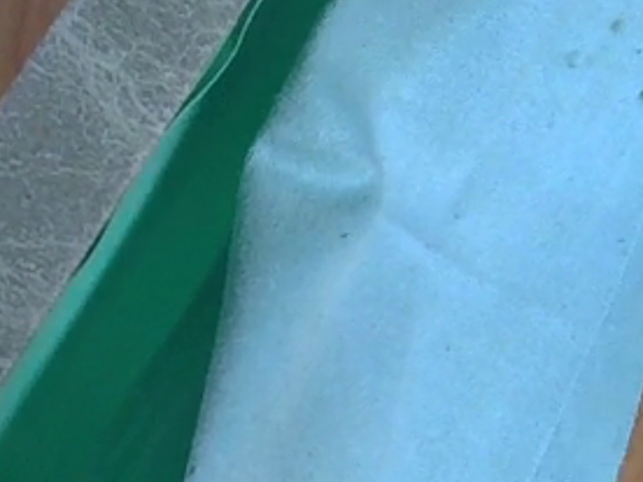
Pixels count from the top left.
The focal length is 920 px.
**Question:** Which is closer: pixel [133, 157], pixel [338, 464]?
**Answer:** Pixel [133, 157].

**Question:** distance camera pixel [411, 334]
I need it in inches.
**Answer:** About 4.9 inches.

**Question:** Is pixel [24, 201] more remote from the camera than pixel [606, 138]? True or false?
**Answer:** False.

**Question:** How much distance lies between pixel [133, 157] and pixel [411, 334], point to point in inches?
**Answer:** About 2.0 inches.

